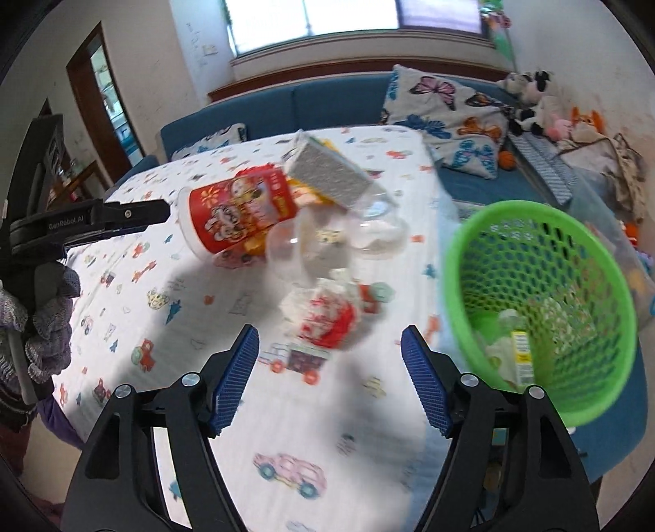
Of pixel (384, 221) and pixel (330, 438), the more remote from the camera is pixel (384, 221).
Relative to the camera, pixel (262, 246) sits at a depth of 256mm.
Taking depth into account, pixel (206, 220) and pixel (366, 309) are 173mm apart.
